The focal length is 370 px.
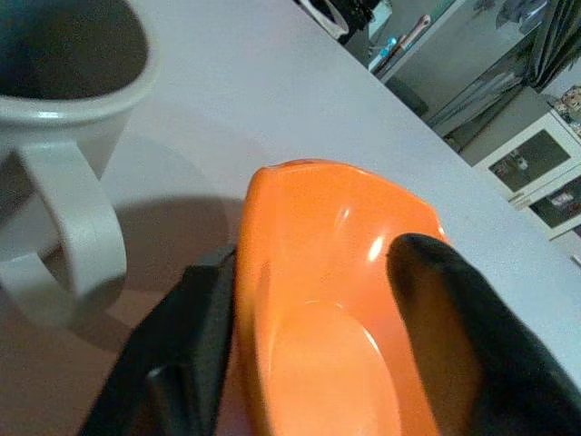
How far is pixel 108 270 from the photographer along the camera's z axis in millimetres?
88

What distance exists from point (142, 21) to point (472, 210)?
1.458 feet

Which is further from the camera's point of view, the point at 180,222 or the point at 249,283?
the point at 180,222

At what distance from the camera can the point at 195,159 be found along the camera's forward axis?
19.3 cm

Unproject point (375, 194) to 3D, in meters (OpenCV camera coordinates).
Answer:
(0.042, -0.011, 0.187)

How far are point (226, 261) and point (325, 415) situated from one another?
0.10 meters

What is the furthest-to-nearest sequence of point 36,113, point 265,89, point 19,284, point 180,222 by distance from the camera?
point 265,89, point 180,222, point 19,284, point 36,113

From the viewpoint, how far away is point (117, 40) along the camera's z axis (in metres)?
0.12

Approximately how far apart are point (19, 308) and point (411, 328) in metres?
0.11

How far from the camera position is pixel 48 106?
0.265 ft

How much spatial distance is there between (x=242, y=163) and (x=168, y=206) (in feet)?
0.21

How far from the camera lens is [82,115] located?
8.6 centimetres

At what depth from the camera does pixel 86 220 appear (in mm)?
86

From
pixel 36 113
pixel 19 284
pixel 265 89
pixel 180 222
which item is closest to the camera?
pixel 36 113

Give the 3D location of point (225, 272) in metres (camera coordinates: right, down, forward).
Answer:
(-0.015, 0.012, 0.084)

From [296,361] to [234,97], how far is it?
179mm

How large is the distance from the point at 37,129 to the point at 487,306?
100mm

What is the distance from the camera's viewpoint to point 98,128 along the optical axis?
0.311 ft

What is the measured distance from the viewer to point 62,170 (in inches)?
3.40

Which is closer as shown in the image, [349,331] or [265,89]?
[349,331]

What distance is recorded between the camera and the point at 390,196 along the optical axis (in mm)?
189

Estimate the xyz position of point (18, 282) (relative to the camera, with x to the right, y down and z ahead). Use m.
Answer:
(-0.080, 0.019, 0.108)

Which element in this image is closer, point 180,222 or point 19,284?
point 19,284
